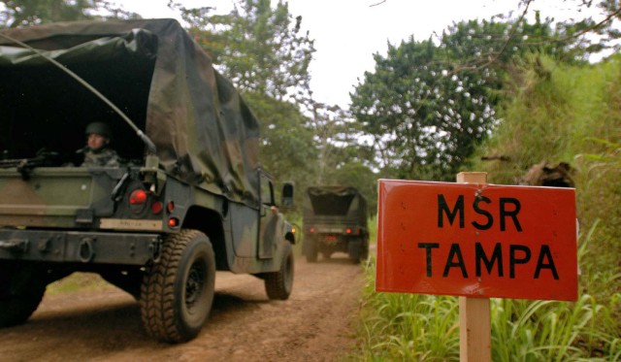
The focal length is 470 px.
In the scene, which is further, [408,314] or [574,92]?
[574,92]

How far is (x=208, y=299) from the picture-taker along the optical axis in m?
4.30

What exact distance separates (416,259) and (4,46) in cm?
424

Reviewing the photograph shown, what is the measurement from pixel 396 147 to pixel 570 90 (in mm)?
5283

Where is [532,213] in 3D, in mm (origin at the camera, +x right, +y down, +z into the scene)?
(956, 142, 2041)

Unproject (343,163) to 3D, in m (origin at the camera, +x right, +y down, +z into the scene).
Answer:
(2.32, -1.21, 32.81)

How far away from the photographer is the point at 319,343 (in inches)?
165

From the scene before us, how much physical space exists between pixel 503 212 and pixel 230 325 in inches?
137

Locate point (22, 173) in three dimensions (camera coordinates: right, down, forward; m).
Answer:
(-2.46, -0.07, 4.04)

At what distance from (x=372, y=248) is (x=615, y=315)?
16210 millimetres

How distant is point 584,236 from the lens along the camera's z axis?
470cm

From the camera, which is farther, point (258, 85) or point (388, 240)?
point (258, 85)

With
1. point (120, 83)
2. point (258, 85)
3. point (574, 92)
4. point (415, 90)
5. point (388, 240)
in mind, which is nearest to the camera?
point (388, 240)

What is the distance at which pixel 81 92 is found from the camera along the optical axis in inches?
207

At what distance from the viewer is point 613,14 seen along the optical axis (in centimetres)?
356

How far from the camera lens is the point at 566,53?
6367 millimetres

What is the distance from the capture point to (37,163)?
423 cm

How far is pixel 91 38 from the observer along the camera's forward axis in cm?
427

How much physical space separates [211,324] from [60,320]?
4.84 feet

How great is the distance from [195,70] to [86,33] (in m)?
1.00

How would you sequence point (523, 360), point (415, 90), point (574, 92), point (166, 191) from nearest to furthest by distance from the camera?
1. point (523, 360)
2. point (166, 191)
3. point (574, 92)
4. point (415, 90)

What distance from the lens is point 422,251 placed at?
2.02 meters

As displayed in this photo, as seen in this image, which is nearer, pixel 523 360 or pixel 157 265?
pixel 523 360
